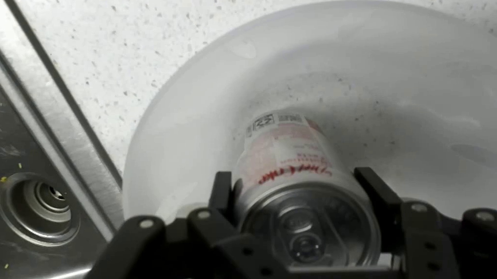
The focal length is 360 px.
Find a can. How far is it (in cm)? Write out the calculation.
Location: (303, 206)
Opposite edges: (235, 191), (360, 186)
Size in the image = √((360 - 235)² + (191 - 186)²) = 125 px
Physical size ≈ 4.9 cm
Distance from the camera = focal length × physical size / size in the image = 360 × 4.9 / 125 = 14.1 cm
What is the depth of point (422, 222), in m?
0.117
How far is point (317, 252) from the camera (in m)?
0.137
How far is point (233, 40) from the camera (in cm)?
21.2
